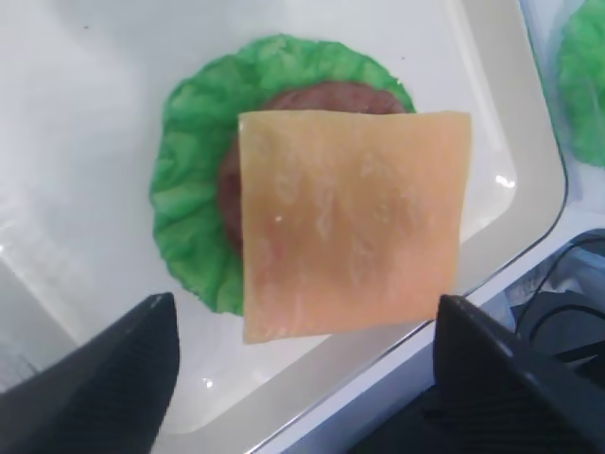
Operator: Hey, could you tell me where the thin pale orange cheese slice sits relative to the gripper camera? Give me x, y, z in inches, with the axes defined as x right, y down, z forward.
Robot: [0.7, -0.1, 6.0]
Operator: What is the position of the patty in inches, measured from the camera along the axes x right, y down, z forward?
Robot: [0.5, -1.5, 6.4]
